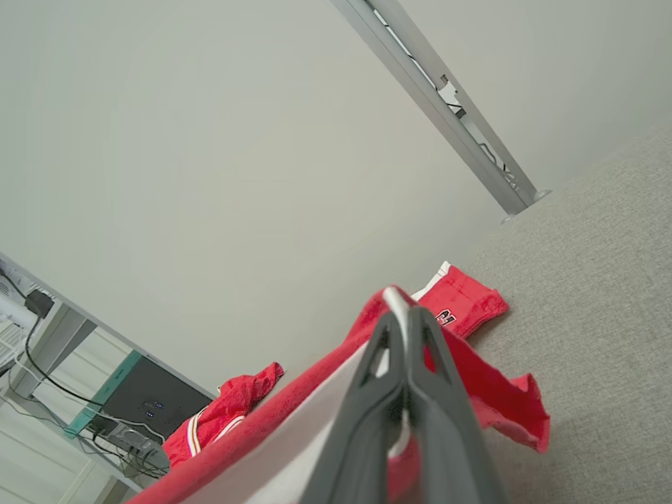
Q: How far back from the point at (228, 141) is the point at (53, 276) along the optical axis (centimetres)?
A: 30.4 centimeters
Q: How far back from the point at (513, 243) is the point at (273, 13) along the optical axis (centimetres)?
A: 28.5 centimeters
Q: How far back from the point at (209, 73) is the point at (138, 371) along the optical axis (centimetres)?
A: 117.3 centimeters
Q: Camera distance of the point at (222, 68) (centimetres)?
A: 75.6 centimeters
Q: How far do you reckon the point at (222, 68) is from the point at (138, 371) (centimetres)?
A: 159.7 centimeters
Q: From the point at (53, 276), how far is the point at (209, 73) (centimetres)?
A: 69.8 centimeters
